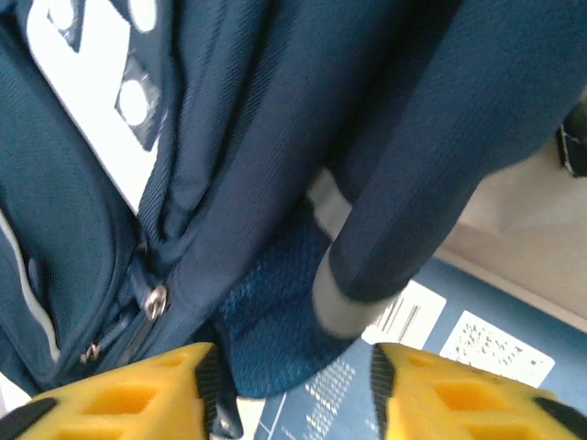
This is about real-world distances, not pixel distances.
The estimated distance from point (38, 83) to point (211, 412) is 17 cm.
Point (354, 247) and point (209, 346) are 4 cm apart.
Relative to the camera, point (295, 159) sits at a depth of 9 cm.
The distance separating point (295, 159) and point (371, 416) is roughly 12 cm.
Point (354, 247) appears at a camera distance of 8 cm.
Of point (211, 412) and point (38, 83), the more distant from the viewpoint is point (38, 83).
